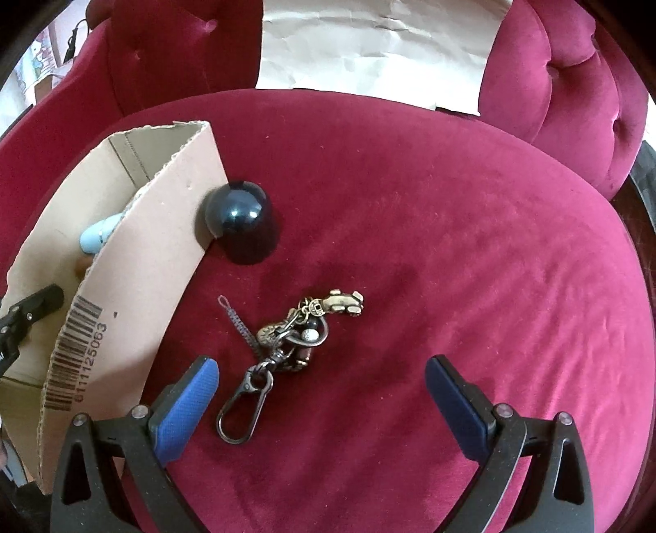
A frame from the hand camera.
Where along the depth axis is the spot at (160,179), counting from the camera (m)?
0.088

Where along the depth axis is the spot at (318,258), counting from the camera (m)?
0.147

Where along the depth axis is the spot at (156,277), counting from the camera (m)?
0.106

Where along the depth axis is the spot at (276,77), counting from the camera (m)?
0.256

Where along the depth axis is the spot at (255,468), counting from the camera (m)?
0.098

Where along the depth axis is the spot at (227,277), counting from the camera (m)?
0.142

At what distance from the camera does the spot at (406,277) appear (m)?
0.141

